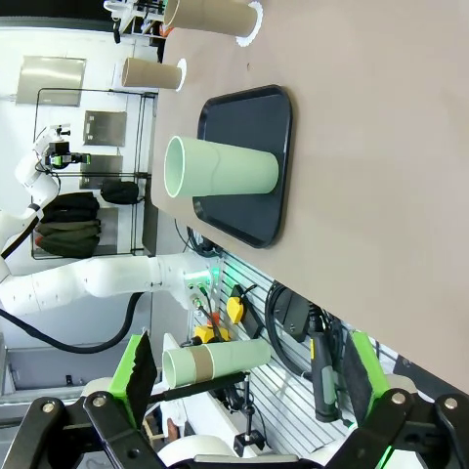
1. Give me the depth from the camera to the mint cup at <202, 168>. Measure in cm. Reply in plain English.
In this image, the depth of the mint cup at <202, 168> is roughly 46.0 cm.
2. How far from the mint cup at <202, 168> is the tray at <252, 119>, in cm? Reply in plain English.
The distance from the tray at <252, 119> to the mint cup at <202, 168> is 19.1 cm.
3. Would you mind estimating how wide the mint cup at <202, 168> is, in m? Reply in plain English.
The physical width of the mint cup at <202, 168> comes out to 0.073 m.
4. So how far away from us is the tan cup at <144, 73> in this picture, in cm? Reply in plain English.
The depth of the tan cup at <144, 73> is 84.1 cm.
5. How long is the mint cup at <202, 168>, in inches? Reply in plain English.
The actual length of the mint cup at <202, 168> is close to 6.8 in.
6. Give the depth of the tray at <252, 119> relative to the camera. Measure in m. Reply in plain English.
From where the picture was taken, the tray at <252, 119> is about 0.592 m away.
